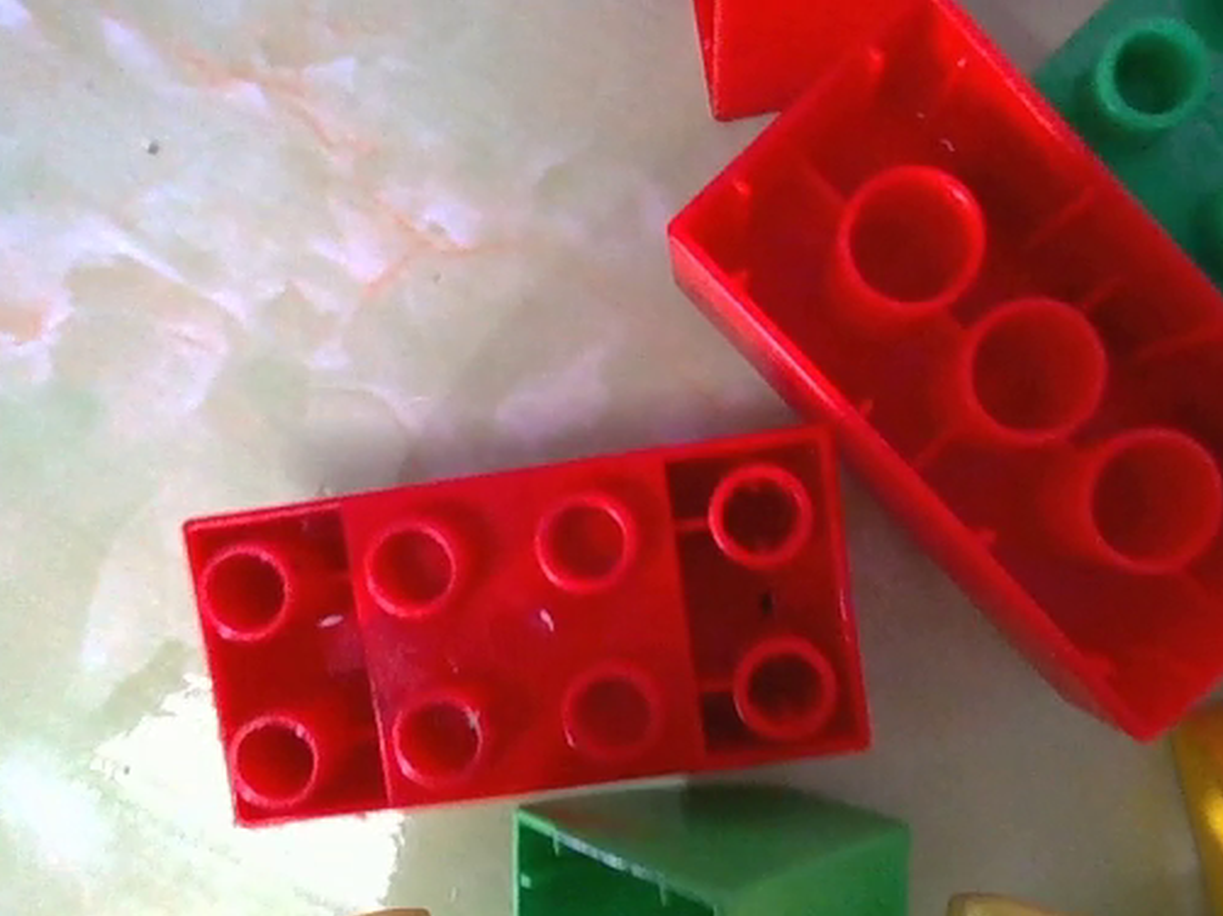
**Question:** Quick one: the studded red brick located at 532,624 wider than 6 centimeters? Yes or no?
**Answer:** No

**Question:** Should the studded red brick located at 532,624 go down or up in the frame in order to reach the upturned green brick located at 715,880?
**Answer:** Down

